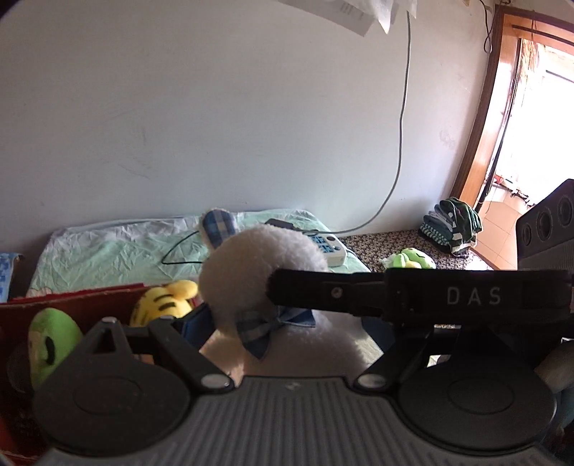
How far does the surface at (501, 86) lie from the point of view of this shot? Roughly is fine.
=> Roughly 40 inches.
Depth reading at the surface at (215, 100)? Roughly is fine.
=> Roughly 22 inches.
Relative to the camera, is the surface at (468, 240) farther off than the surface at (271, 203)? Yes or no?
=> Yes.
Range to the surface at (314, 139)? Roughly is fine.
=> Roughly 30 inches.
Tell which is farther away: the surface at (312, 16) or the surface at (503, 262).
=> The surface at (503, 262).
